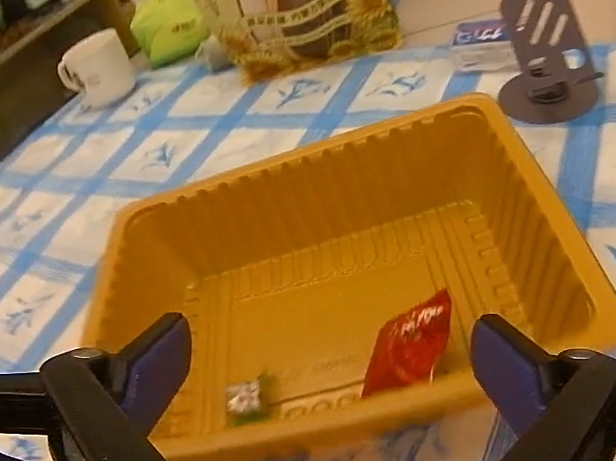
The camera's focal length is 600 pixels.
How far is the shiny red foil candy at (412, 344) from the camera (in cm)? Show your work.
Real span ≈ 3.5 cm
Edges: (378, 334), (442, 354)
Span in the image = √((442 - 378)² + (354 - 334)²) = 67 px
Depth = focal length × real span / span in the image = 600 × 3.5 / 67 = 31.3 cm
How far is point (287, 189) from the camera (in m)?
0.410
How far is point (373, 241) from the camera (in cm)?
41.2
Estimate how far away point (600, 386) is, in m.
0.080
